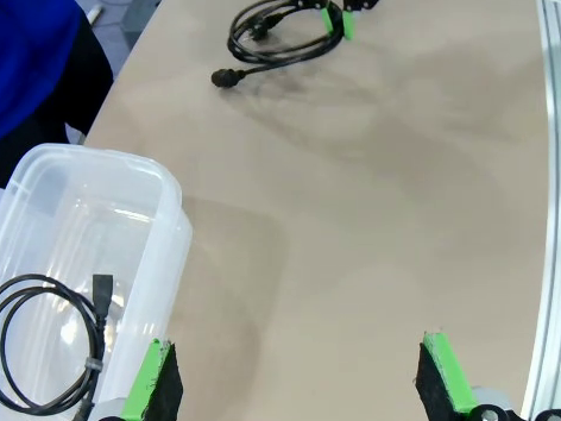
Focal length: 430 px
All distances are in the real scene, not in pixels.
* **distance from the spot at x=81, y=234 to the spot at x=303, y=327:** 29 centimetres
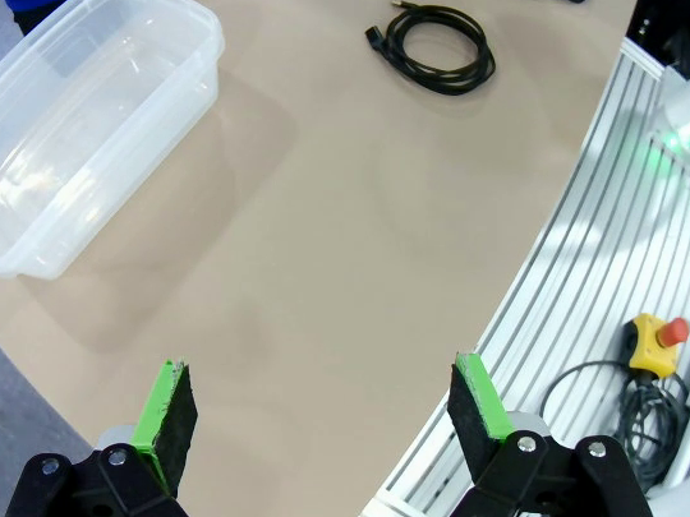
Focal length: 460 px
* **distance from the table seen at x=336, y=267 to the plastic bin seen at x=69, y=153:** 34 centimetres
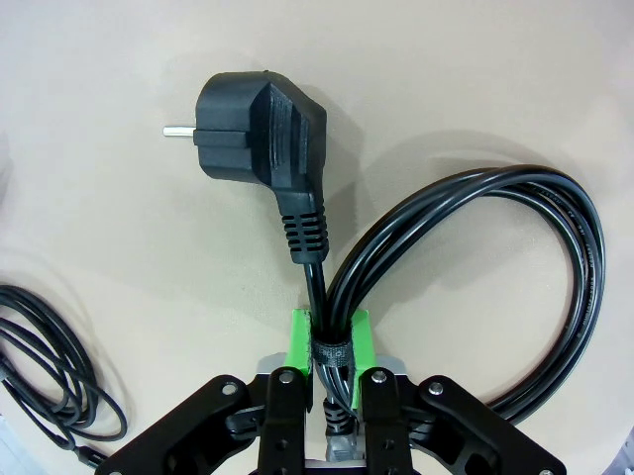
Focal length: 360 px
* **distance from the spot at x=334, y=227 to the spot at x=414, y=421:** 8 centimetres
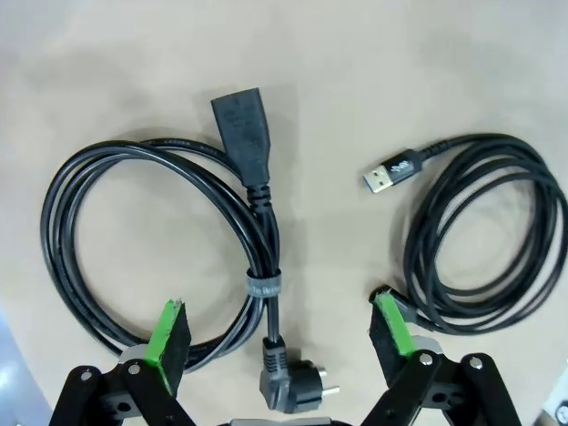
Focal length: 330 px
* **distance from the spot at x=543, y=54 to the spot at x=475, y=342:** 24 centimetres
